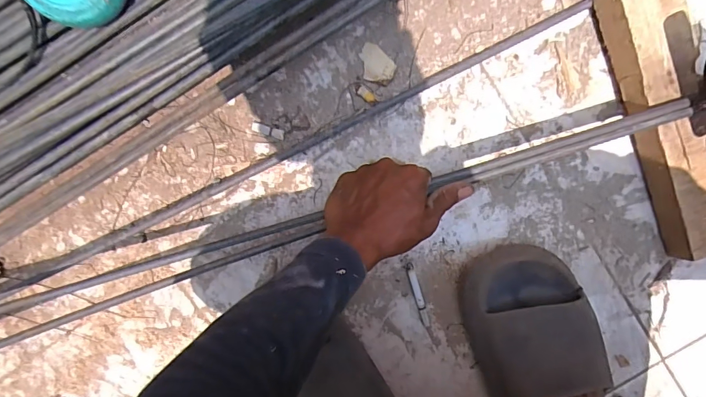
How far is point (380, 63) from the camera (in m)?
0.420
